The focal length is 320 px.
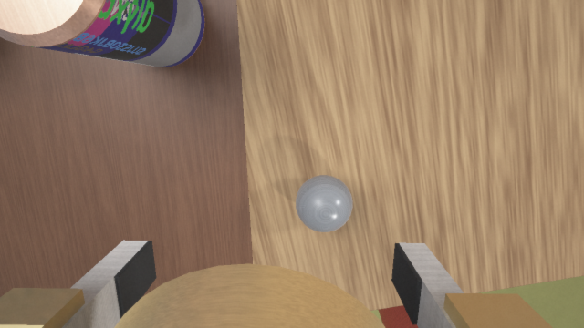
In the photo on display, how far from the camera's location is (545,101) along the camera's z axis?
235 mm

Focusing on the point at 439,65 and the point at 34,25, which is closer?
the point at 34,25

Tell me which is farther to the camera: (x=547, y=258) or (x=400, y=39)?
(x=547, y=258)

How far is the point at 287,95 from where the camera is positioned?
0.241 m

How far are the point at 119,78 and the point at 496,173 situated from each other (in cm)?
30.3

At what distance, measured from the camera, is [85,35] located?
0.127 m

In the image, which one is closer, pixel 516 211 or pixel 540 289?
pixel 516 211

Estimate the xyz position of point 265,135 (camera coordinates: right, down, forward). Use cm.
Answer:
(-2.1, -2.3, 24.9)

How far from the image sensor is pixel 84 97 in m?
0.247

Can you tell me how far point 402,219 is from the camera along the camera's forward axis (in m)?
0.260

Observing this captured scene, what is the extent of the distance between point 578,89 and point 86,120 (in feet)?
1.234

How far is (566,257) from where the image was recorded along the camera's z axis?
0.861 feet

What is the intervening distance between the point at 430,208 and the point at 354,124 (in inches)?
3.69

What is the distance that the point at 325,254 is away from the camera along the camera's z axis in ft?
0.887

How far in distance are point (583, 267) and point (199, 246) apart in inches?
12.77

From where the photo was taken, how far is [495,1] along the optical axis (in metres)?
0.221

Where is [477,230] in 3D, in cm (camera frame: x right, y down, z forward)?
(15.3, 5.5, 26.0)

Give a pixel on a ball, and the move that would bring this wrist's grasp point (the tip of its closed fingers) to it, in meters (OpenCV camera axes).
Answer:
(324, 203), offset (0.030, -0.013, 0.083)
